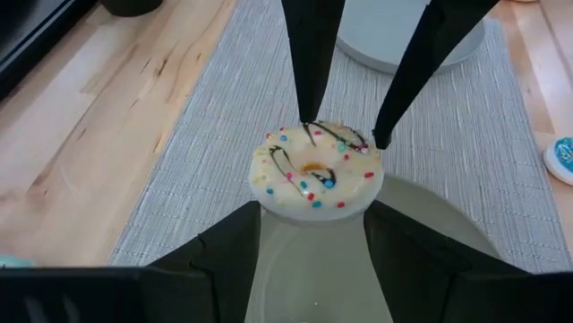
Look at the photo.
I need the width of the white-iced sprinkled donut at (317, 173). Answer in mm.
46 millimeters
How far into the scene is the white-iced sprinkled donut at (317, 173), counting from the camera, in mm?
97 millimeters
